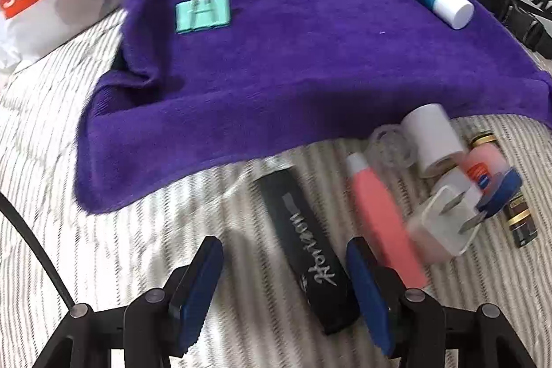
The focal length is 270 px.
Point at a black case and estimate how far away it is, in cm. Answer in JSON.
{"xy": [309, 255], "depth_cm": 11.2}
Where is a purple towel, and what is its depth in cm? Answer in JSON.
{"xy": [289, 65], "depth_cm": 17.2}
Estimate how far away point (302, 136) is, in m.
0.139
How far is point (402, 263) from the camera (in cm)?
10.7
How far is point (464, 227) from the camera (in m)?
0.098
